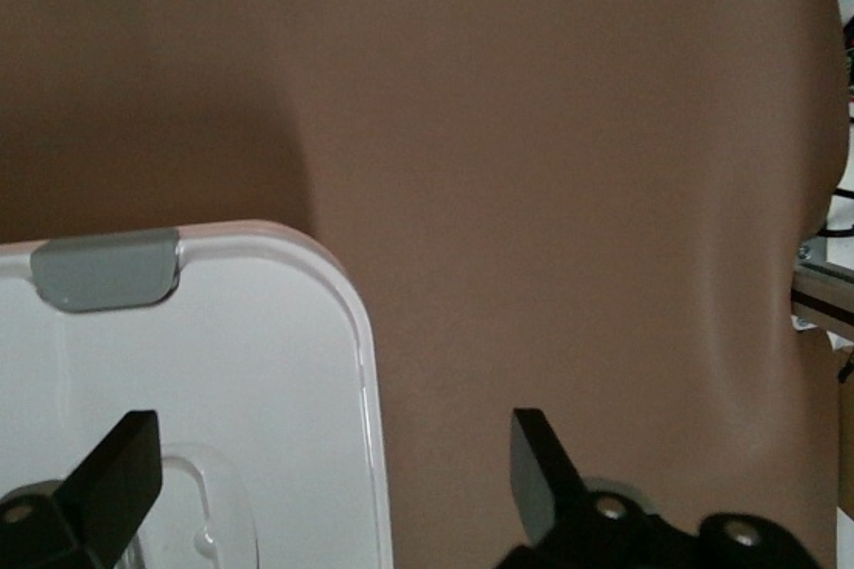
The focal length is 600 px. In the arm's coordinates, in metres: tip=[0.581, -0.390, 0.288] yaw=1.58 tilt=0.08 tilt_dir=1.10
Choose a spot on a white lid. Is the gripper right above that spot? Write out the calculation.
White lid: at (247, 370)
Going straight down, the gripper lands at: (334, 324)
Error right in the image ≈ -0.041 m
Error up in the image ≈ -0.022 m
Image right, in the arm's axes = (cos(yaw), sin(yaw)) = (cos(1.58), sin(1.58)) = (-0.009, 1.000)
Image up, in the arm's axes = (-sin(yaw), cos(yaw)) = (-1.000, -0.009)
Move = error right × image right + error up × image up = -0.041 × (-0.009, 1.000) + (-0.022) × (-1.000, -0.009) = (0.022, -0.041) m
New position = tip + move = (0.581, -0.390) + (0.022, -0.041) = (0.603, -0.431) m
Length of the move = √(0.022² + (-0.041)²) = 0.047 m
Lined up (within 0.02 m)? 0.047 ≥ 0.02, so no
